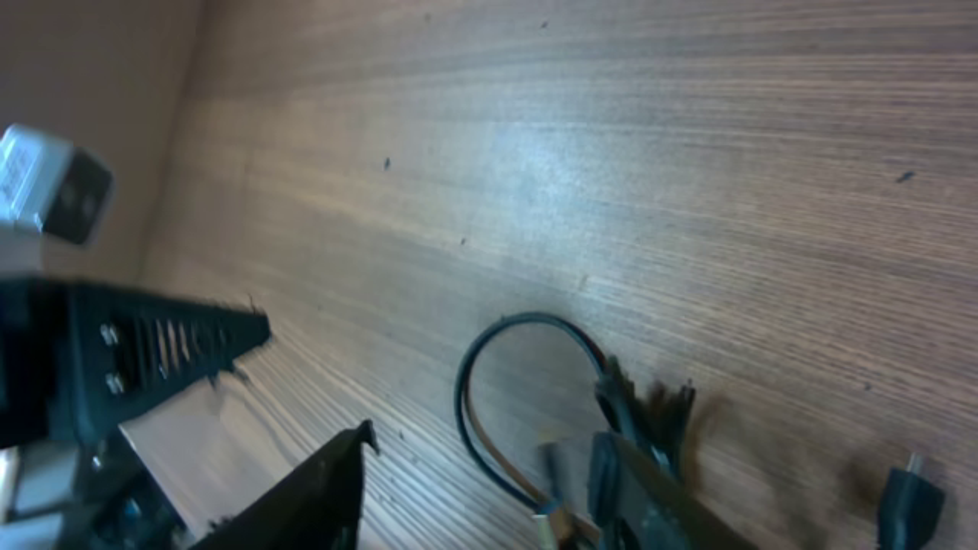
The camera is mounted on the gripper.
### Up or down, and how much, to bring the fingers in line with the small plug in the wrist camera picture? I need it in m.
Down 0.099 metres

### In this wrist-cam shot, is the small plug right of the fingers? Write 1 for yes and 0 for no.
1

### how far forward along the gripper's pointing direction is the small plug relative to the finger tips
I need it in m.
0.074 metres

